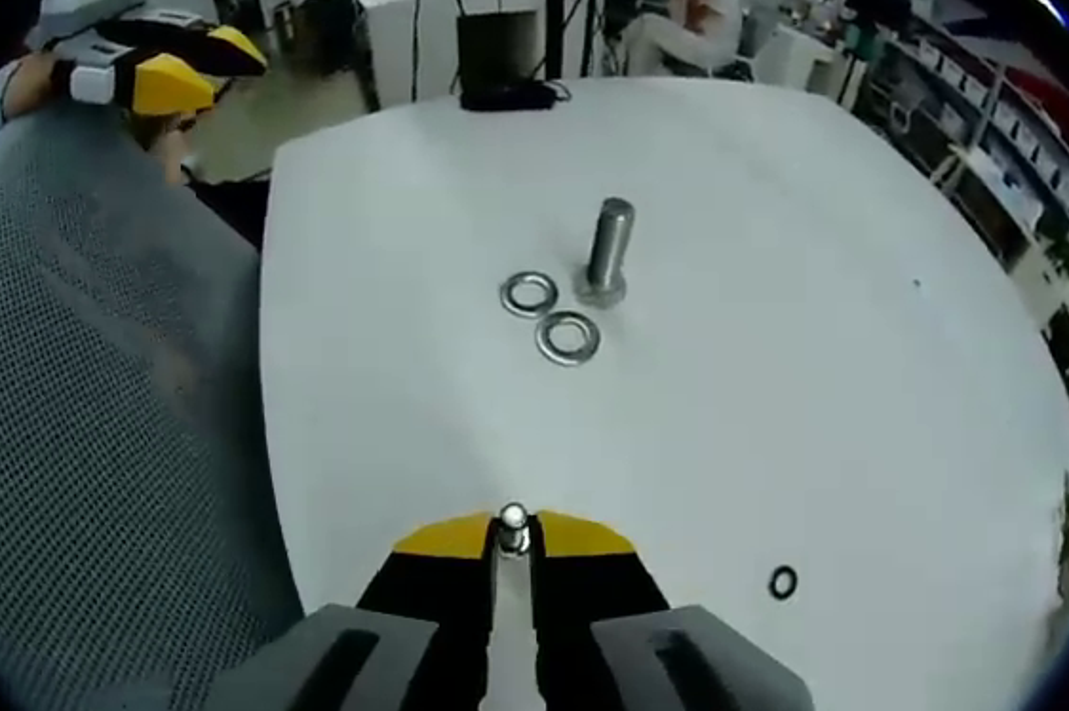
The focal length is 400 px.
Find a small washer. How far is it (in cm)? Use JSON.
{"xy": [539, 280], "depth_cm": 25.8}
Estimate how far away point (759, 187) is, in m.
0.335
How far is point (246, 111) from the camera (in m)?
2.522
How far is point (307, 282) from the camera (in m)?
0.267
